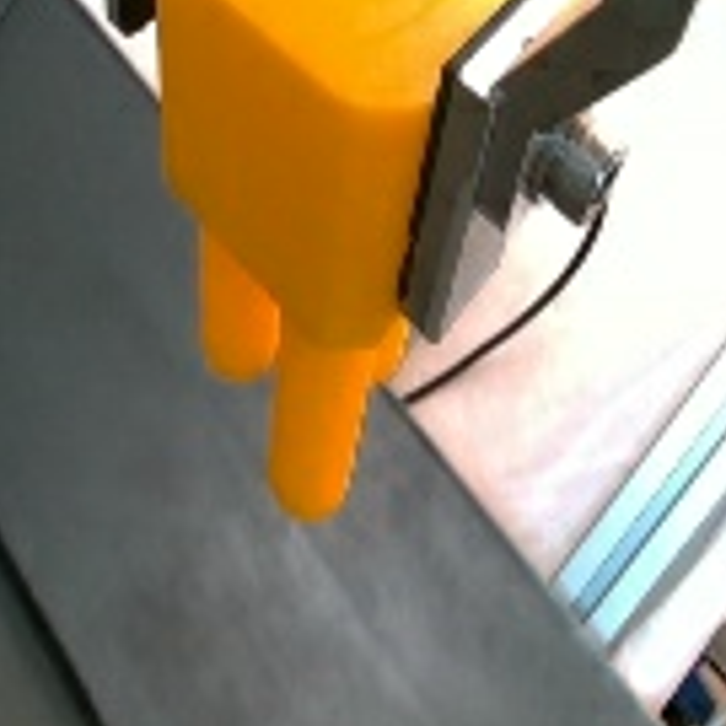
The camera sees the spot at pixel column 233, row 615 at a depth of 405 mm.
The camera sees the spot at pixel column 24, row 696 at a depth of 360 mm.
The camera sees the spot at pixel column 524, row 406 at a depth of 550 mm.
The camera sees the spot at pixel column 535, row 432 at a depth of 547 mm.
The camera sees the spot at pixel column 406, row 486 at a depth of 456 mm.
